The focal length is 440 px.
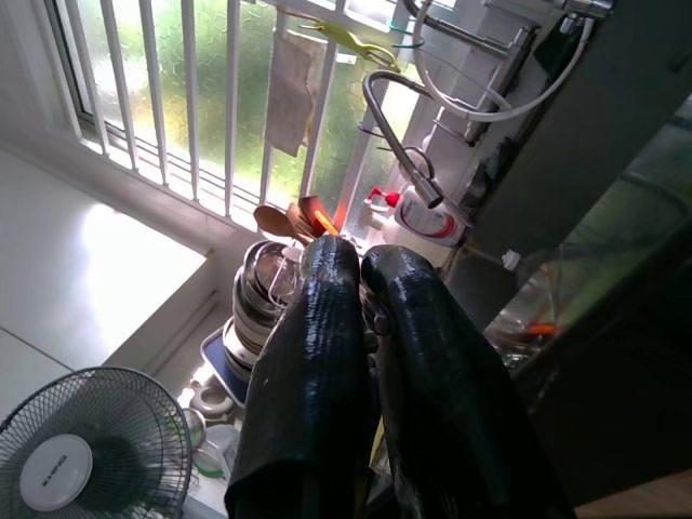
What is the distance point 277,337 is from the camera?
67mm

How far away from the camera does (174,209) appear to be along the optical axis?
1.312 meters

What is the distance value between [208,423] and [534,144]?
1.172 m

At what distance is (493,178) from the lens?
0.655m

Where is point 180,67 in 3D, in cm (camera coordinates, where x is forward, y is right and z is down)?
(101.6, -38.8, -42.6)

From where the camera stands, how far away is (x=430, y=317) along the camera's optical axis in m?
0.068

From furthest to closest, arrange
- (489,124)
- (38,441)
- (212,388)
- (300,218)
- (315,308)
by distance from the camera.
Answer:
1. (212,388)
2. (300,218)
3. (38,441)
4. (489,124)
5. (315,308)

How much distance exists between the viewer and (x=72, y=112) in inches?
50.14

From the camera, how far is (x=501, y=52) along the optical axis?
1.908ft

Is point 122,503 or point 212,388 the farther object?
point 212,388

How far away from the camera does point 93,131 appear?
52.20 inches

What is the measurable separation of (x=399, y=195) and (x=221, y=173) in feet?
1.888

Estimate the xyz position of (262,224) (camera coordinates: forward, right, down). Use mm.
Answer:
(965, -187, -59)

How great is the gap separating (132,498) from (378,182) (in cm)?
76.4

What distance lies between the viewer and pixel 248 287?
3.484 ft

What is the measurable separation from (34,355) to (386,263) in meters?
1.219

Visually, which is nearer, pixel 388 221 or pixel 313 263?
pixel 313 263

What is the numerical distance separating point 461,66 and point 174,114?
2.519 ft

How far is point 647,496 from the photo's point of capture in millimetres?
270

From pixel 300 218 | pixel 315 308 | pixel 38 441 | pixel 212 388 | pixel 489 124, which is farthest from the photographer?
pixel 212 388

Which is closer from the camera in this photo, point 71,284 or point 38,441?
point 38,441

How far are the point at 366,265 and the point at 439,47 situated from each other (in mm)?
647

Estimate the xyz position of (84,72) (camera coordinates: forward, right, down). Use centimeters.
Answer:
(115.3, -69.1, -46.9)
